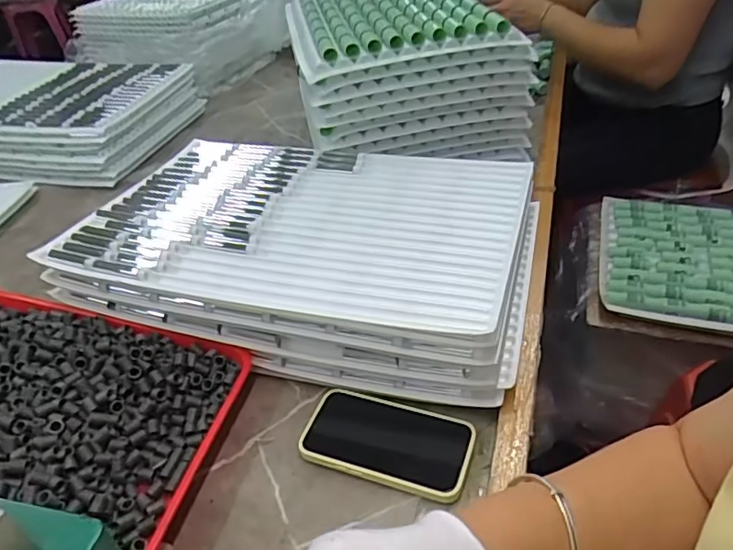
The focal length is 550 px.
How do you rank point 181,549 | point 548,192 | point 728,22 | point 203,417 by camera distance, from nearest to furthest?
point 181,549, point 203,417, point 548,192, point 728,22

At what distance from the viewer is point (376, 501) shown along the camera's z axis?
47.2 centimetres

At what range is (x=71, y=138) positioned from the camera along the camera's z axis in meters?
0.95

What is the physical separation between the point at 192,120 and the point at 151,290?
2.299ft

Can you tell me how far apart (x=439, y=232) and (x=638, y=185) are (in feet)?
2.56

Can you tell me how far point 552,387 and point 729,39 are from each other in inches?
27.80

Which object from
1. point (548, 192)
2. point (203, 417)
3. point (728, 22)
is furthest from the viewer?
point (728, 22)

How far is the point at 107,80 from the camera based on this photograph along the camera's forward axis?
1104 mm

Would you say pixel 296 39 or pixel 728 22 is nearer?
pixel 296 39

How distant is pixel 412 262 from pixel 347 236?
0.09 m

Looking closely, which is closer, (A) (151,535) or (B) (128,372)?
(A) (151,535)

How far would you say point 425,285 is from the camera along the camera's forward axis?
1.711 feet

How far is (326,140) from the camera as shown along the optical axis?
776 millimetres

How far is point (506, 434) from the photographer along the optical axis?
1.576 ft

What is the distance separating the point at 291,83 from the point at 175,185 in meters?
0.60

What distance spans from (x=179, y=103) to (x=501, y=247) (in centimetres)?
83.4

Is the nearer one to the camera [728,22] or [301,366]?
[301,366]

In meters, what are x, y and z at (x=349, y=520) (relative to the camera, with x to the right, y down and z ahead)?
(-0.013, 0.203, 0.464)

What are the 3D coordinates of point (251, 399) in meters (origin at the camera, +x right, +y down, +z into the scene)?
(-0.116, 0.126, 0.567)

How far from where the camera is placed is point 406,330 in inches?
18.97

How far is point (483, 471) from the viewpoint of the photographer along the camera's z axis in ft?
1.57

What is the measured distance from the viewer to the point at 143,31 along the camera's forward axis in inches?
47.72

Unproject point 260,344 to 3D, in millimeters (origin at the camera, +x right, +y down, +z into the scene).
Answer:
(-105, 69, 556)
